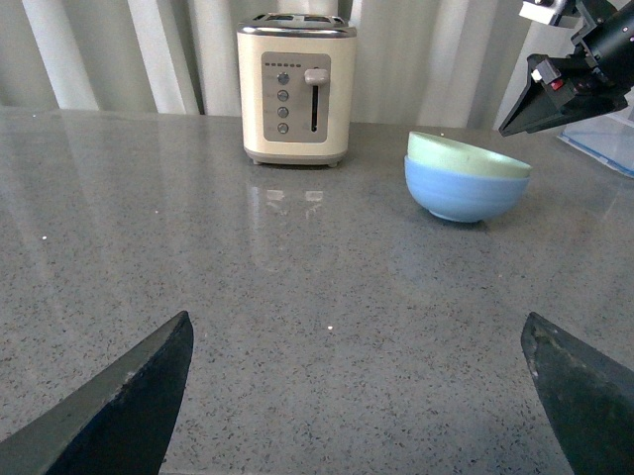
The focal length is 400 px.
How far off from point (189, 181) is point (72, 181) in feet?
0.488

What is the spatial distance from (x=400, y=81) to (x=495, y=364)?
0.623 meters

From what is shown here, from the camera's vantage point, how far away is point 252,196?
0.489 m

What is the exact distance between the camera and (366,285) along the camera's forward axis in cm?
35.1

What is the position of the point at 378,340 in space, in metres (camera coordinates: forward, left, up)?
(0.296, -0.046, -0.073)

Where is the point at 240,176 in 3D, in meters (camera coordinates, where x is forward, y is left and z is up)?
(0.540, 0.104, 0.091)

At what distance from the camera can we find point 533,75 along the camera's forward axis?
0.382 m

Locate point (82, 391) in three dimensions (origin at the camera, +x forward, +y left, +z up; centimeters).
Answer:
(7.0, 4.2, -2.7)

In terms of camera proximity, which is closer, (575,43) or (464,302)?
(464,302)

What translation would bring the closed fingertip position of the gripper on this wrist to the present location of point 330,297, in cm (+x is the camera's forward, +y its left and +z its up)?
(23.3, -0.3, -2.4)

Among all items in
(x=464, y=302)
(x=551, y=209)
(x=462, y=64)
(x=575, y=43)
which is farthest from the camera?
(x=462, y=64)

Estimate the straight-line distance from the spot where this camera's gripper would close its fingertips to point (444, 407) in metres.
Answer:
0.184

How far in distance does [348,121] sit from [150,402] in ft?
1.655

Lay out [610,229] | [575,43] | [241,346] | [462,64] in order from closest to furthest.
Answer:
1. [241,346]
2. [575,43]
3. [610,229]
4. [462,64]

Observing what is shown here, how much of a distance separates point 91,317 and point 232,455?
0.165 meters

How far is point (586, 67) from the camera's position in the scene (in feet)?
1.199

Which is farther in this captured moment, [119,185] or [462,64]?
[462,64]

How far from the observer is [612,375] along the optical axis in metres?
0.075

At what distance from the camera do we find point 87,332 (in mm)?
290

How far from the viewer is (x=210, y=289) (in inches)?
13.30

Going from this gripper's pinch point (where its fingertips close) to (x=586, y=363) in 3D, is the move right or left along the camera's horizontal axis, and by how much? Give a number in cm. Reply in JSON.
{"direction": "right", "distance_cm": 4.6}

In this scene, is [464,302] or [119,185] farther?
[119,185]

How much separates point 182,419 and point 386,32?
69.1 cm

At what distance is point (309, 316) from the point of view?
315 mm

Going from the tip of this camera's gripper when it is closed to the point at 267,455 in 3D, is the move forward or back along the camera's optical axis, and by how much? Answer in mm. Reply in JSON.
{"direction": "forward", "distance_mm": 117}

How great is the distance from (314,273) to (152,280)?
143 millimetres

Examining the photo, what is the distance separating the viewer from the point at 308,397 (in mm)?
252
